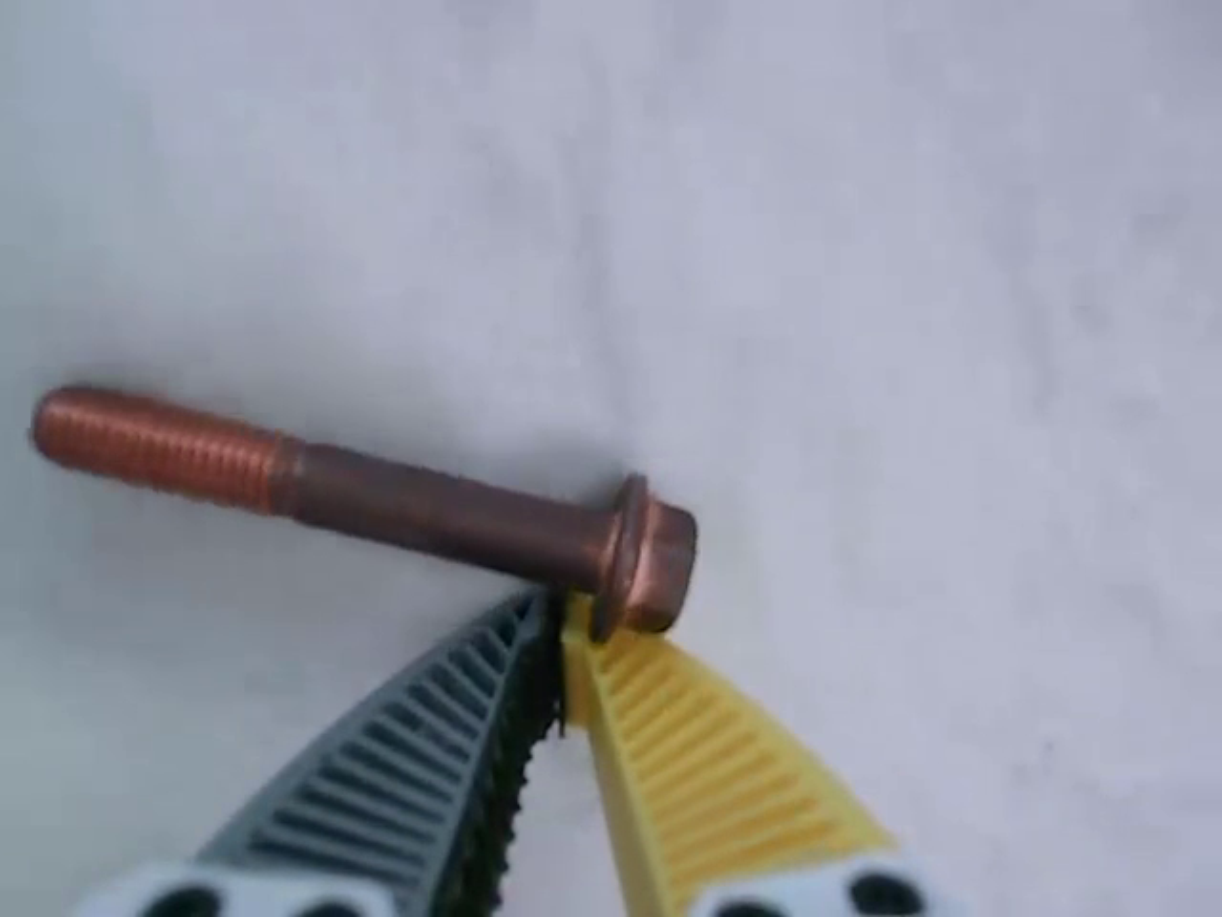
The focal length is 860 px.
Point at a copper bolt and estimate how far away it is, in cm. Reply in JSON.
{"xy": [384, 501], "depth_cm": 10.9}
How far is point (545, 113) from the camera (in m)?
0.096
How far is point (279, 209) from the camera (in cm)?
9.9
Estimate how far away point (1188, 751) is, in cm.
13.7
